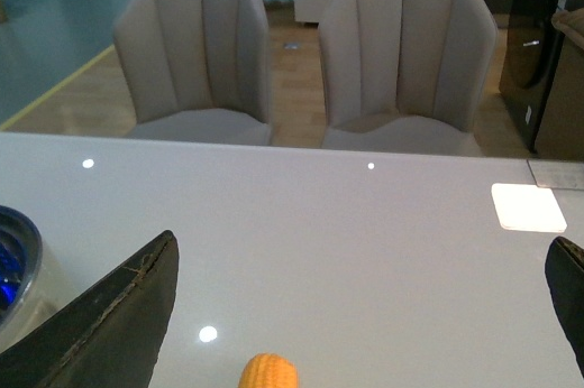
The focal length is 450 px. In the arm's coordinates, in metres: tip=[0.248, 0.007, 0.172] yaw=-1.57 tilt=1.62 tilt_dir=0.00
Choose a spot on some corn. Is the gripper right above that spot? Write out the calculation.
Corn: at (266, 387)
Going straight down, the gripper lands: below the picture
Offset right in the picture ≈ -0.065 m
Offset up in the picture ≈ 0.156 m
Picture right, in the arm's axes = (cos(yaw), sin(yaw)) = (cos(-1.57), sin(-1.57)) = (0.001, -1.000)
Picture up, in the arm's axes = (-sin(yaw), cos(yaw)) = (1.000, 0.001)
Move = offset right × picture right + offset up × picture up = -0.065 × (0.001, -1.000) + 0.156 × (1.000, 0.001) = (0.156, 0.065) m
Goal = tip + move = (0.248, 0.007) + (0.156, 0.065) = (0.404, 0.072) m
Distance to move = √(0.156² + 0.065²) = 0.169 m
Lined up (within 0.02 m)? 0.169 ≥ 0.02, so no
